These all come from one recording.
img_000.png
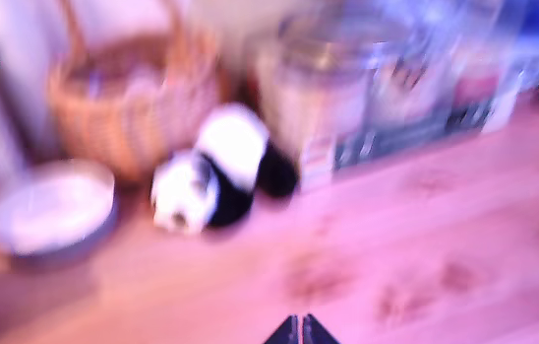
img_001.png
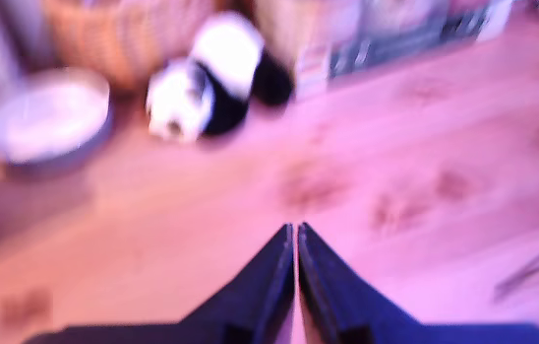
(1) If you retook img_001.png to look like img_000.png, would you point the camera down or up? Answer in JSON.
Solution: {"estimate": "up"}
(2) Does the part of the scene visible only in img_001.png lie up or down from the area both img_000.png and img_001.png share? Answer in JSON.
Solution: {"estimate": "down"}
